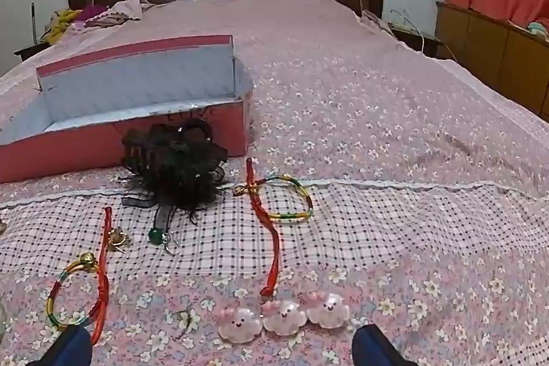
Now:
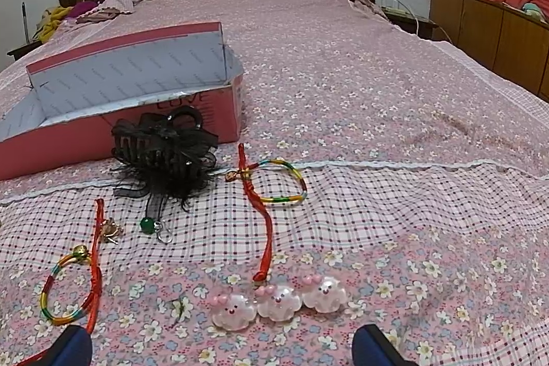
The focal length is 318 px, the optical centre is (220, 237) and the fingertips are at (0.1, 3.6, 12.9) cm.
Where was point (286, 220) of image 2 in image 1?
[292, 237]
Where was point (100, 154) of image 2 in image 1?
[108, 162]
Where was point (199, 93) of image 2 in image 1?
[210, 106]
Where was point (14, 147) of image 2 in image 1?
[21, 150]
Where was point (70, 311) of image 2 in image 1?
[77, 318]
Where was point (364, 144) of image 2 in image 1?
[369, 163]
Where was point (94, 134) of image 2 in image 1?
[103, 142]
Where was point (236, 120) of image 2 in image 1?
[245, 135]
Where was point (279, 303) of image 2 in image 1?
[285, 318]
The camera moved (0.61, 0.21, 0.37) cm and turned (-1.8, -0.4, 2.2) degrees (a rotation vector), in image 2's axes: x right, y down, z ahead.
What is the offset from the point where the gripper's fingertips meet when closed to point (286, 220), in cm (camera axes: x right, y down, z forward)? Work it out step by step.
Same point in image 1: (292, 237)
Lens distortion: small
Without the rotation = (292, 237) rotated by (1.8, 0.4, -2.2) degrees = (294, 224)
Shift in x = 294 - 286 = 8 px, too small to triangulate
Depth by eye ≈ 19.2 cm
Right of the camera = (x - centre x) * depth / focal length = (286 - 220) * 19.2 / 318 = 4.0 cm
Down from the camera = (y - centre y) * depth / focal length = (220 - 237) * 19.2 / 318 = -1.0 cm
From the fingertips = (right, down, depth) - fingertips = (4.0, -1.0, 19.2) - (0.1, 3.6, 12.9) = (3.9, -4.6, 6.3) cm
Between the fingers? no
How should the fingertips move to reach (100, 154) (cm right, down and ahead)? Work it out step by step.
Same point in image 1: (108, 162)
Lens distortion: too large to triangulate
Depth by eye ≈ 26.4 cm
Right of the camera ≈ -10.7 cm
Down from the camera ≈ -7.5 cm
From the fingertips = (right, down, depth) - fingertips = (-10.7, -7.5, 26.4) - (0.1, 3.6, 12.9) = (-10.8, -11.1, 13.5) cm
Between the fingers? no
